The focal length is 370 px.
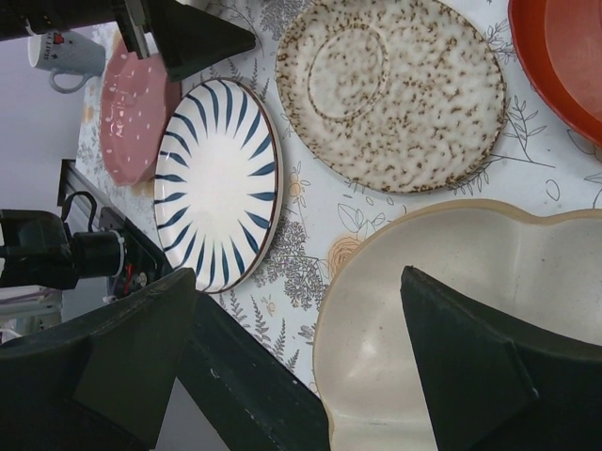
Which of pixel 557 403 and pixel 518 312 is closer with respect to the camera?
pixel 557 403

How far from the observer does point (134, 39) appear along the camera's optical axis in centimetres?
25.8

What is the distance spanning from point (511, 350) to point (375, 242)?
135 millimetres

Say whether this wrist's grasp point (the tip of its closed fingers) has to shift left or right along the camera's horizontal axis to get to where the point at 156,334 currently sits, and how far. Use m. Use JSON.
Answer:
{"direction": "left", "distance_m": 0.042}

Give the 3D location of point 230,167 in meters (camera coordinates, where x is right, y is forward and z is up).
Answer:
(-0.065, 0.342, 0.057)

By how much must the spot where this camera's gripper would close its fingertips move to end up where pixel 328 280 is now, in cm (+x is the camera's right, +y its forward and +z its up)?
(2.2, 12.6, -1.9)

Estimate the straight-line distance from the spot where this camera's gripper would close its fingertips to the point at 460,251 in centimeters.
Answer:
9.2

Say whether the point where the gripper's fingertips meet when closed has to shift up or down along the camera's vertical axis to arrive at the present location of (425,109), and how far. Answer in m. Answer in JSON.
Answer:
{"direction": "up", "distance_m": 0.090}

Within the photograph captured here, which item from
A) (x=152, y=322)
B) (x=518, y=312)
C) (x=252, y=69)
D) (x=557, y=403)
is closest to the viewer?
(x=557, y=403)

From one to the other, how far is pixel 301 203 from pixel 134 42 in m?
0.168

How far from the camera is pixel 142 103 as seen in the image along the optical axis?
1.521 ft

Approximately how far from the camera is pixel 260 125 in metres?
0.311

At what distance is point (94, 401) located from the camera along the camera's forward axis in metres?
0.077

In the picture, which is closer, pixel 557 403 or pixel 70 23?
pixel 557 403

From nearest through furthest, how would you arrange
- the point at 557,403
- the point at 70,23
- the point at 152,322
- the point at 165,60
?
the point at 557,403 → the point at 152,322 → the point at 70,23 → the point at 165,60

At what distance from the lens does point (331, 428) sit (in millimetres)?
228

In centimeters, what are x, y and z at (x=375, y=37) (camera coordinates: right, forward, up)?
(4.9, 24.0, 12.6)

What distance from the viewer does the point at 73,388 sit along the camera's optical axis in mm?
70

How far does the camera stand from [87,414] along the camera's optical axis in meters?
0.075

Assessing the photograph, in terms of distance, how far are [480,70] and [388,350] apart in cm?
16.8

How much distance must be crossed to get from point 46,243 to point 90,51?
1.043 ft

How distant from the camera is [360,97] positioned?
9.78 inches

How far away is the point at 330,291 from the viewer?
0.226m

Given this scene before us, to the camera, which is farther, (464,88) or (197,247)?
(197,247)

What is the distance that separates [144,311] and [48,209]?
0.764 meters

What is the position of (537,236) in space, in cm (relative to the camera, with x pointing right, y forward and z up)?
(9.9, 15.4, -0.3)

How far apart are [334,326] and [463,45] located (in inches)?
7.03
